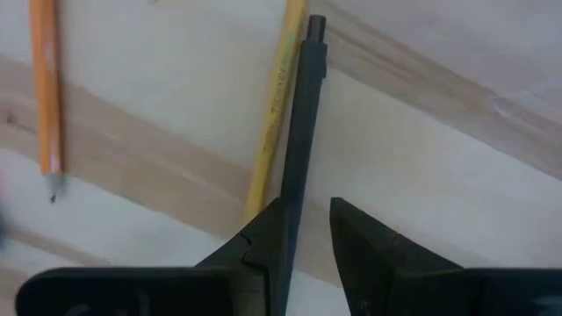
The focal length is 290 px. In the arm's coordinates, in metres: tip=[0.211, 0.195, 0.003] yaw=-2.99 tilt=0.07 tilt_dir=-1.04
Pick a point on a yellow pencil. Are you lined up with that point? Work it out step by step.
Yellow pencil: at (274, 104)
Spot straight below the gripper: (307, 193)
Gap right in the image: about -0.014 m
Gap up in the image: about 0.038 m
Image right, in the arm's axes = (cos(yaw), sin(yaw)) = (cos(-2.99), sin(-2.99)) = (-0.989, -0.151)
Image up, in the arm's axes = (-sin(yaw), cos(yaw)) = (0.151, -0.989)
Move = gap right * image right + gap up * image up = -0.014 * (-0.989, -0.151) + 0.038 * (0.151, -0.989) = (0.020, -0.035) m
Goal = tip + move = (0.211, 0.195) + (0.020, -0.035) = (0.231, 0.160) m
Distance to move = sqrt(0.020^2 + (-0.035)^2) = 0.040 m
Lined up (within 0.02 m)? 0.040 >= 0.02, so no
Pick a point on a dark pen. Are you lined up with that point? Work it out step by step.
Dark pen: at (299, 132)
Spot straight below the gripper: (307, 193)
Gap right in the image: about -0.004 m
Gap up in the image: about 0.027 m
Image right, in the arm's axes = (cos(yaw), sin(yaw)) = (cos(-2.99), sin(-2.99)) = (-0.989, -0.151)
Image up, in the arm's axes = (-sin(yaw), cos(yaw)) = (0.151, -0.989)
Move = gap right * image right + gap up * image up = -0.004 * (-0.989, -0.151) + 0.027 * (0.151, -0.989) = (0.008, -0.026) m
Goal = tip + move = (0.211, 0.195) + (0.008, -0.026) = (0.219, 0.169) m
Distance to move = sqrt(0.008^2 + (-0.026)^2) = 0.027 m
Lined up (within 0.02 m)? 0.027 >= 0.02, so no
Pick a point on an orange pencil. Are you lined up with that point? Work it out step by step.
Orange pencil: at (46, 96)
Spot straight below the gripper: (307, 193)
Gap right in the image: about -0.109 m
Gap up in the image: about 0.040 m
Image right, in the arm's axes = (cos(yaw), sin(yaw)) = (cos(-2.99), sin(-2.99)) = (-0.989, -0.151)
Image up, in the arm's axes = (-sin(yaw), cos(yaw)) = (0.151, -0.989)
Move = gap right * image right + gap up * image up = -0.109 * (-0.989, -0.151) + 0.040 * (0.151, -0.989) = (0.114, -0.023) m
Goal = tip + move = (0.211, 0.195) + (0.114, -0.023) = (0.325, 0.172) m
Distance to move = sqrt(0.114^2 + (-0.023)^2) = 0.116 m
Lined up (within 0.02 m)? 0.116 >= 0.02, so no
